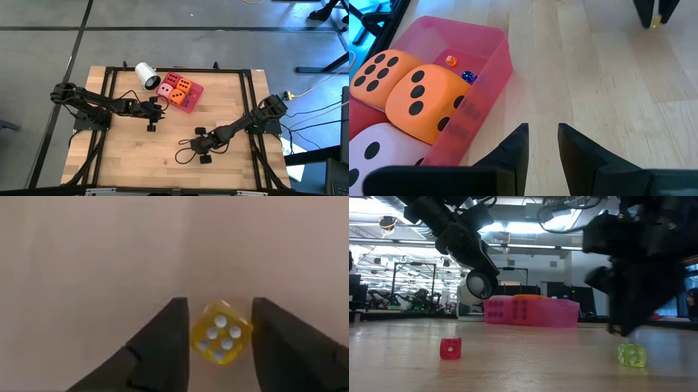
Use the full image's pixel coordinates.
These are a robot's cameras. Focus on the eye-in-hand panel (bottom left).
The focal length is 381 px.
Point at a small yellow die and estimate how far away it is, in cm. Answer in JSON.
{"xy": [221, 333], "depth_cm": 11.0}
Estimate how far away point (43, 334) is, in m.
0.12
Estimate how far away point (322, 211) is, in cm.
11.9
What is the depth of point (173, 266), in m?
0.12
